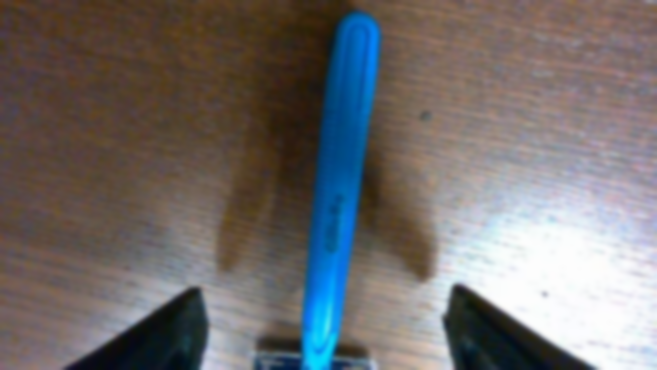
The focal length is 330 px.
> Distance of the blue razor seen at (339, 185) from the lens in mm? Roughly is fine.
76
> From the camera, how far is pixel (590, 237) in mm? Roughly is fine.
98
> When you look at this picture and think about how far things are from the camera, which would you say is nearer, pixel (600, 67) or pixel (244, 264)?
pixel (600, 67)
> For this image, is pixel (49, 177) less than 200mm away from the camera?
Yes.
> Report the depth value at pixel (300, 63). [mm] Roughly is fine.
79
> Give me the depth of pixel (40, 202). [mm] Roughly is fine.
95
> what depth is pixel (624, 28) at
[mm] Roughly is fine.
76
